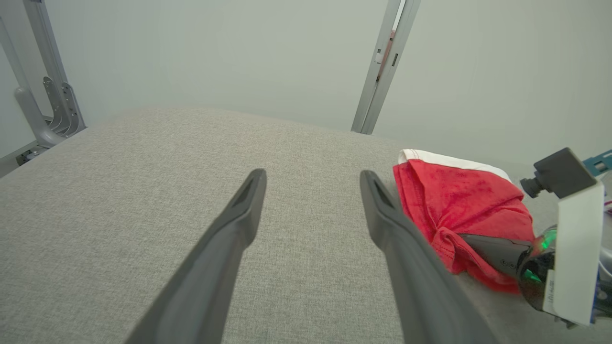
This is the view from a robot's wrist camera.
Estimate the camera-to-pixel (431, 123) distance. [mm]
Close to 764mm.

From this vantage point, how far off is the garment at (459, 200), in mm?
It's 261mm away.

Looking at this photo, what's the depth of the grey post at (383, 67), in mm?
Its depth is about 680mm.

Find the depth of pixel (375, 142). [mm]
Pixel (375, 142) sits about 448mm away.

